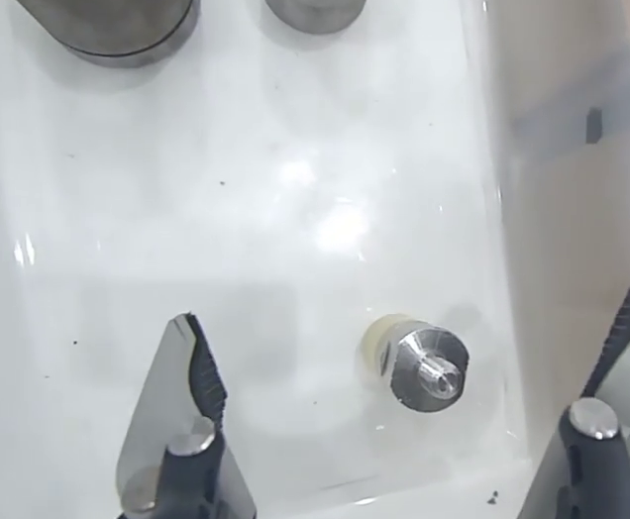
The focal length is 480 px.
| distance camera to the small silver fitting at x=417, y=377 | 0.126 meters |
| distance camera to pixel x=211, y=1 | 0.176 meters |
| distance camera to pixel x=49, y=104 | 0.172 meters |
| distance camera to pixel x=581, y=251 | 0.138 meters |
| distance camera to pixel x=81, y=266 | 0.171 meters |
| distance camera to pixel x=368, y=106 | 0.177 meters |
